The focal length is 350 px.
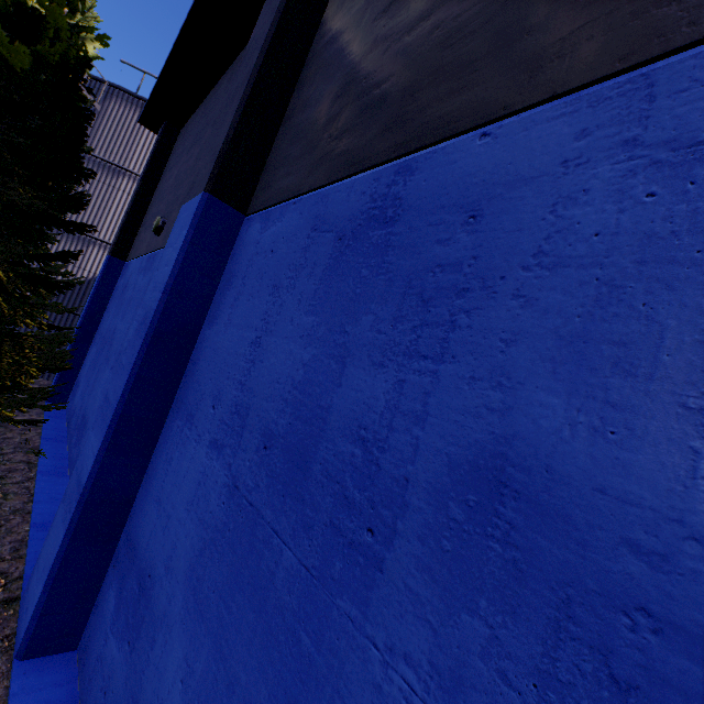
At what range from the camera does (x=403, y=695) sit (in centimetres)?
124

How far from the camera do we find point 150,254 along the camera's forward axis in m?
8.48

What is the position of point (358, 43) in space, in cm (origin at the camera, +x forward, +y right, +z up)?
(336, 6, 294)

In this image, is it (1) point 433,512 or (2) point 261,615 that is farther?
(2) point 261,615

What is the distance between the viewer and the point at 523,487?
1.17m

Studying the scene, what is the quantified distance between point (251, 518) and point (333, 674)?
0.98 metres

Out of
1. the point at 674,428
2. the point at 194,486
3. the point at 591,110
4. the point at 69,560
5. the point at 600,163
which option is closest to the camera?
the point at 674,428

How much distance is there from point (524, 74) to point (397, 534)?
224 cm

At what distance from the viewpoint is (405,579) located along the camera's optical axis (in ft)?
4.48

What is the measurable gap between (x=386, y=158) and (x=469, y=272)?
126cm

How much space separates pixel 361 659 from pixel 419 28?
384 cm

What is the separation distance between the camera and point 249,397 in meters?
2.72

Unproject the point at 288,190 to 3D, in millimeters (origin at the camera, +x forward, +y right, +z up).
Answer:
(3449, -620, 1579)

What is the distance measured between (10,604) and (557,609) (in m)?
5.78

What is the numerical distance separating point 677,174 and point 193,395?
12.3ft

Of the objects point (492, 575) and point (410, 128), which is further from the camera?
point (410, 128)

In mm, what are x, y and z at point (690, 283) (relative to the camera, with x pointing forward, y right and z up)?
(1025, 985, 200)

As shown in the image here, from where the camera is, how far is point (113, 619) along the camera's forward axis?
10.7ft

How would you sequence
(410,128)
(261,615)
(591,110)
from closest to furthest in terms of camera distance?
(591,110), (261,615), (410,128)

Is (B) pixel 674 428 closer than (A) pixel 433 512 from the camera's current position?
Yes

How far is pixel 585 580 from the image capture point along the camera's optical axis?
0.99 m

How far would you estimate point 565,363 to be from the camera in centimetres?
120

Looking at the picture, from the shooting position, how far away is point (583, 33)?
1560 millimetres
